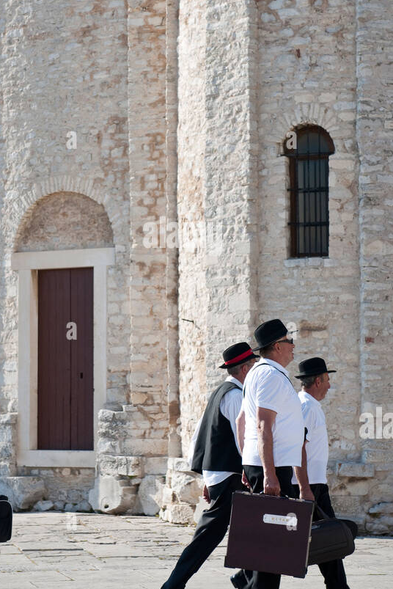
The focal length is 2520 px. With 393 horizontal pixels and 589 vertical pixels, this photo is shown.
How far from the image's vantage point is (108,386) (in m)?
32.4

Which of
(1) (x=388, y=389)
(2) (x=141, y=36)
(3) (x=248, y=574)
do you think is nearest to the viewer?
(3) (x=248, y=574)

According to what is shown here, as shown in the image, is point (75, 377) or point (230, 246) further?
point (75, 377)

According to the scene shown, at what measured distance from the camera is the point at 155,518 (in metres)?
30.6

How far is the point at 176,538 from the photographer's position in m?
26.8

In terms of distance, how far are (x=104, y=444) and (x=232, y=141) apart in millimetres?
5330

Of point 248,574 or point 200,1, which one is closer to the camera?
point 248,574

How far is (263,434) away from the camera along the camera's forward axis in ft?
50.2

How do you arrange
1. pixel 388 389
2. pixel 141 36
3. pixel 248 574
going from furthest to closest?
1. pixel 141 36
2. pixel 388 389
3. pixel 248 574

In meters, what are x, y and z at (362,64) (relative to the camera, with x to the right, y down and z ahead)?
(1.80, -2.49, 27.35)

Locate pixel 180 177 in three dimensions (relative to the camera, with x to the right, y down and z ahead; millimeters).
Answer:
(-192, -1430, 30706)

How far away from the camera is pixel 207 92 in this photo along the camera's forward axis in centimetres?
2903

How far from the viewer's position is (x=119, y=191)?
107 feet

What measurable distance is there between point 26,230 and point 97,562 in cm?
1197

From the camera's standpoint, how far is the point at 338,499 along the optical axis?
26890 millimetres

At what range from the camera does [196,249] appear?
1180 inches

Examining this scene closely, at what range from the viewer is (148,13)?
3203 centimetres

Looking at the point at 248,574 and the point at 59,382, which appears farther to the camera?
the point at 59,382

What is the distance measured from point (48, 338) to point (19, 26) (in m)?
4.31

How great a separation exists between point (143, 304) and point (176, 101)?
2586 mm

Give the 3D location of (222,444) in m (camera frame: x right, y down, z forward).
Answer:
(0.17, 1.00, 16.84)

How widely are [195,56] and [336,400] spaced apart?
5.05 meters

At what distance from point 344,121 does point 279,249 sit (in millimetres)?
1627
